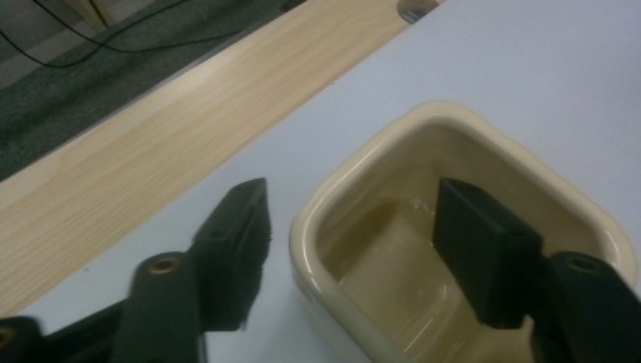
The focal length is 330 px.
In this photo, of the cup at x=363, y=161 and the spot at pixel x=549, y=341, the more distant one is the cup at x=363, y=161.
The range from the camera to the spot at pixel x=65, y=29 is 112 cm.
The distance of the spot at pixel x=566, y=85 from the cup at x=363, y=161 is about 26 cm.
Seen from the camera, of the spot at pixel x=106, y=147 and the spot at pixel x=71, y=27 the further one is the spot at pixel x=71, y=27.
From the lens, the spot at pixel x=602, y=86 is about 27 cm away.
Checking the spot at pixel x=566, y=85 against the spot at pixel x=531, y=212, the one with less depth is the spot at pixel x=531, y=212.
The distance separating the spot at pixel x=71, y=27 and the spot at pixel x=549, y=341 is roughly 153 cm.
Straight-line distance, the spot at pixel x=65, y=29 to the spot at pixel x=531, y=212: 149 cm.
